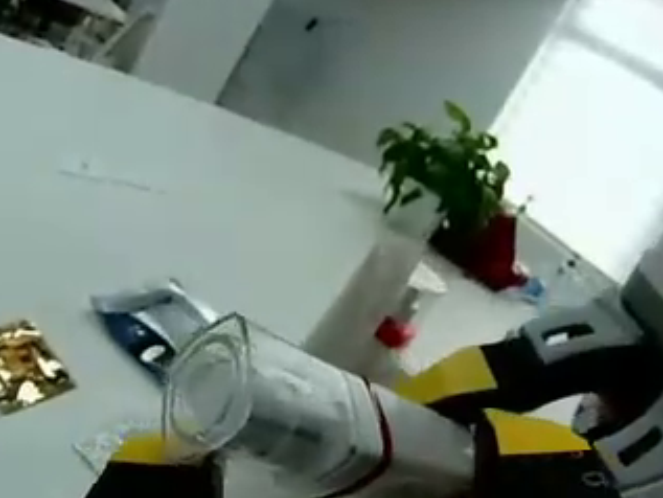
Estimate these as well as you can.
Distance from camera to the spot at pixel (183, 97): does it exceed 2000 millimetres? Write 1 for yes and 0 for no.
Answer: 0
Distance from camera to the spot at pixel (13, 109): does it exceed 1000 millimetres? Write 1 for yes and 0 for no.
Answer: 0
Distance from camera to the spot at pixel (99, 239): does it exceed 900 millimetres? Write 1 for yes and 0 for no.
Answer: 0
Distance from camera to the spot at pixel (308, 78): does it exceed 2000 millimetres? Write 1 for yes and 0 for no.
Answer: 1
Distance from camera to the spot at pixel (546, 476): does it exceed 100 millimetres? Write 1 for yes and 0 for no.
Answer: 0
